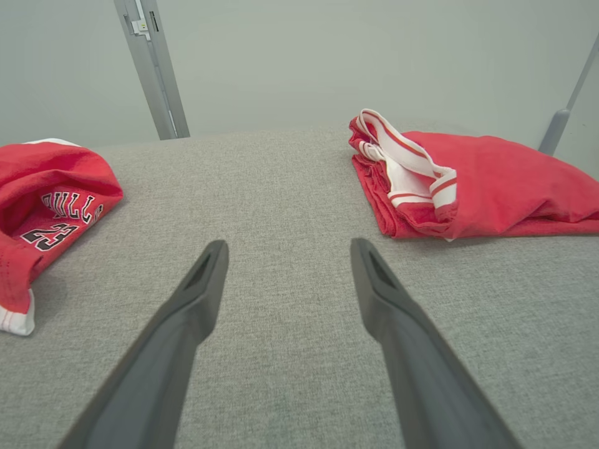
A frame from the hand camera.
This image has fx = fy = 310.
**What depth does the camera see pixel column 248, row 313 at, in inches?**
About 7.4 inches.

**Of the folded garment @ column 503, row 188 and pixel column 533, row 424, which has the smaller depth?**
Pixel column 533, row 424.

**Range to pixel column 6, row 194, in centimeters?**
About 20.5 centimeters.

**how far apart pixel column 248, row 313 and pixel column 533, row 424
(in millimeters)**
About 155 millimeters.

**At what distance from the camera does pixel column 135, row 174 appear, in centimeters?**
About 32.0 centimeters.

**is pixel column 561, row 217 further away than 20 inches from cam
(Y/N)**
N.

